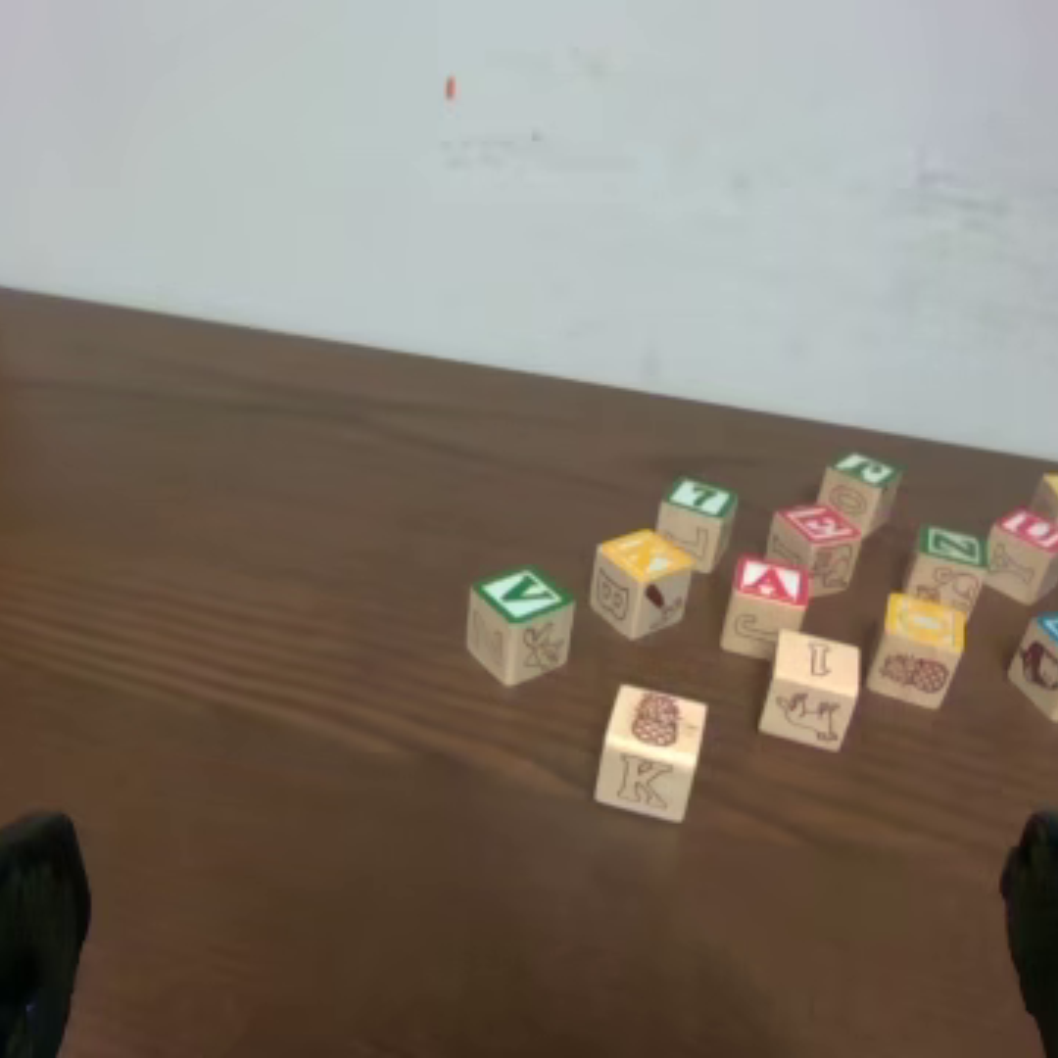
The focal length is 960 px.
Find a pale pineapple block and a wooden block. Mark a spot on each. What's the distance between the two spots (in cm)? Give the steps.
Pale pineapple block: pixel (921, 645), depth ≈ 36.6 cm
Wooden block: pixel (809, 706), depth ≈ 34.5 cm
Offset in the image plane ≈ 5.3 cm
Depth offset = 36.6 - 34.5 = 2.1 cm
Distance = √(offset in the image plane² + depth offset²) = √(5.3² + 2.1²) = 5.7 cm
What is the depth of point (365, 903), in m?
0.281
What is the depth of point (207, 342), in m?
0.634
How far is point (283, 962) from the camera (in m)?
0.263
